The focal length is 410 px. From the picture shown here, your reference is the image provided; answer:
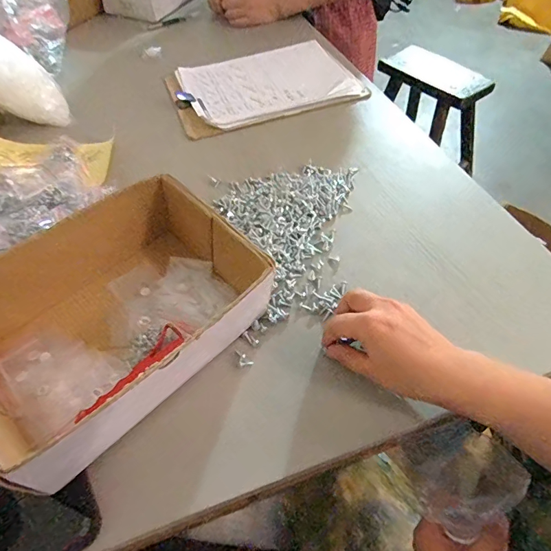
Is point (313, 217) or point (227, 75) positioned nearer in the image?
point (313, 217)

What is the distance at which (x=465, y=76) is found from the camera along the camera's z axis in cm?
144.3

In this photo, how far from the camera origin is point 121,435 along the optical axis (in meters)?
0.367

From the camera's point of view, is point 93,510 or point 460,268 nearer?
point 93,510

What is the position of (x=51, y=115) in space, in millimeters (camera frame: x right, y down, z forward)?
(-379, -270, 687)

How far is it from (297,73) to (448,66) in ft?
3.400

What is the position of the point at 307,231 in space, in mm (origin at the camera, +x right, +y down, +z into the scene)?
(40, -54, 504)

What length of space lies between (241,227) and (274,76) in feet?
1.324

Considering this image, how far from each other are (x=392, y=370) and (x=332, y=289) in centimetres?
13.4

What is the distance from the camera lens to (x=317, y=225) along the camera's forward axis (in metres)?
0.515

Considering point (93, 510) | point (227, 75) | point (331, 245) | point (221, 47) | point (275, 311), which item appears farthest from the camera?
point (221, 47)

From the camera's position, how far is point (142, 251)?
1.466 feet

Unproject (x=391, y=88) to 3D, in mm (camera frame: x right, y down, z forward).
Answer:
(445, -719, 1560)

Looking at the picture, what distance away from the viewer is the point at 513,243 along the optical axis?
47.7cm

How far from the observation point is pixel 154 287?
1.433 ft

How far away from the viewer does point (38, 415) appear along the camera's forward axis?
1.134 feet

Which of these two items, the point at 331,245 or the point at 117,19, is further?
the point at 117,19

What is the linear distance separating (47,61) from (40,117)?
0.703ft

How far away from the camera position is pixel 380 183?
570mm

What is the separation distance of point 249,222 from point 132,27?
0.883 m

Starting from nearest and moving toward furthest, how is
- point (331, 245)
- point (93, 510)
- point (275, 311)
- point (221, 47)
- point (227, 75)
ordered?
point (93, 510), point (275, 311), point (331, 245), point (227, 75), point (221, 47)

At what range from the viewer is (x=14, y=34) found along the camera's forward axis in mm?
758

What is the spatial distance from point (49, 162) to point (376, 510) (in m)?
0.651
